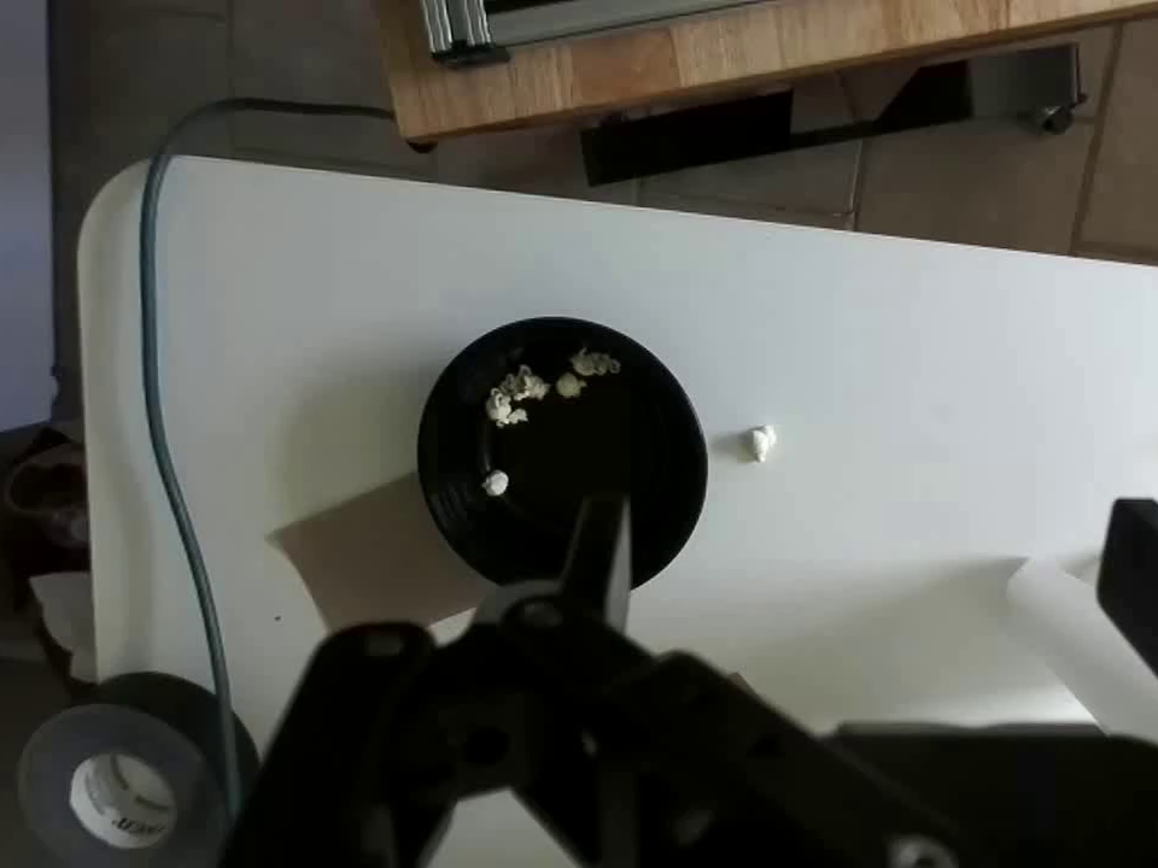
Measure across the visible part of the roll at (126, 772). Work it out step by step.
Actual size ≈ 14.9 cm
Edge pixels: (19, 781), (218, 765)
Size in pixels = √((218 − 19)² + (781 − 765)²) = 200 px
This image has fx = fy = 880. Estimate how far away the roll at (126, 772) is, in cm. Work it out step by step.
Distance from the camera = focal length × actual size ÷ size in pixels = 880 × 14.9 ÷ 200 = 65.6 cm
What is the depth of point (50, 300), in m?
1.491
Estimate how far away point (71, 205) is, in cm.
146.1
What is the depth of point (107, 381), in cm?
61.5
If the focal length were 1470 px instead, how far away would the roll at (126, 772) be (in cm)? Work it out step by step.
Distance from the camera = focal length × actual size ÷ size in pixels = 1470 × 14.9 ÷ 200 = 109.5 cm
